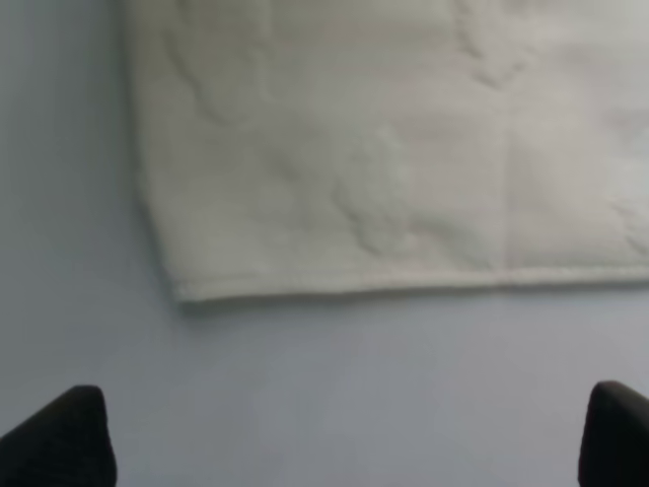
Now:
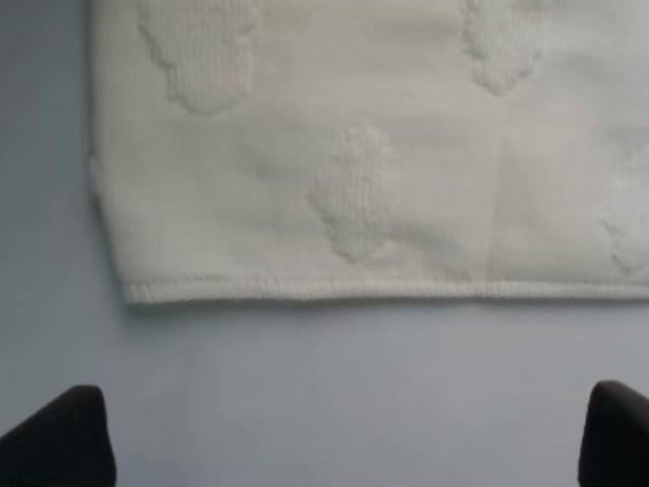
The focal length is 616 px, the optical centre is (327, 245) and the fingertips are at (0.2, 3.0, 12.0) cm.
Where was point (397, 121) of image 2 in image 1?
[405, 120]
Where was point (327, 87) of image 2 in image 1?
[337, 93]
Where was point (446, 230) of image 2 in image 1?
[461, 221]
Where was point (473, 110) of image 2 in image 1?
[473, 104]
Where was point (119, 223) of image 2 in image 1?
[164, 227]
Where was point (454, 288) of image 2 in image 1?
[476, 277]
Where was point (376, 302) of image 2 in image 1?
[404, 293]
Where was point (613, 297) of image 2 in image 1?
[632, 280]
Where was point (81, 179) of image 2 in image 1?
[129, 189]
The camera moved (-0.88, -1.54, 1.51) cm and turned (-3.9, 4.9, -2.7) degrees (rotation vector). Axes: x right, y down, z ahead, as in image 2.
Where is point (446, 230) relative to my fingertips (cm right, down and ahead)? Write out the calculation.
In image 1: (461, 221)
Lens distortion: small
Without the rotation = (461, 221) rotated by (3.9, -4.9, 2.7) degrees = (409, 185)
Disparity in y = 185 - 230 = -45 px
Pixels from centre = 185 - 245 = -60 px
Depth = (focal length * move down - pixels from centre * move ahead) / disparity = (616 * (-1.54) - (-60) * 1.51) / (-45) = (-948.64 - (-90.6)) / (-45) = -858.04 / (-45) = 19.1 cm
Right of the camera = (x - centre x) * depth / focal length = (446 - 327) * 19.1 / 616 = 3.7 cm
Down from the camera = (y - centre y) * depth / focal length = (230 - 245) * 19.1 / 616 = -0.5 cm
Offset = (right, down, depth) - fingertips = (3.7, -0.5, 19.1) - (0.2, 3.0, 12.0) = (3.5, -3.5, 7.1) cm
Is that point where the fingertips would close? no
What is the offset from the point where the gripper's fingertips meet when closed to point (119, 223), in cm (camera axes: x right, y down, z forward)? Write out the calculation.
In image 1: (164, 227)
Lens distortion: small
Without the rotation = (164, 227) rotated by (3.9, -4.9, 2.7) degrees = (107, 175)
Disparity in y = 175 - 223 = -48 px
Pixels from centre = 175 - 245 = -70 px
Depth = (focal length * move down - pixels from centre * move ahead) / disparity = (616 * (-1.54) - (-70) * 1.51) / (-48) = (-948.64 - (-105.7)) / (-48) = -842.94 / (-48) = 17.6 cm
Right of the camera = (x - centre x) * depth / focal length = (119 - 327) * 17.6 / 616 = -5.9 cm
Down from the camera = (y - centre y) * depth / focal length = (223 - 245) * 17.6 / 616 = -0.6 cm
Offset = (right, down, depth) - fingertips = (-5.9, -0.6, 17.6) - (0.2, 3.0, 12.0) = (-6.1, -3.6, 5.6) cm
Is that point where the fingertips would close? no
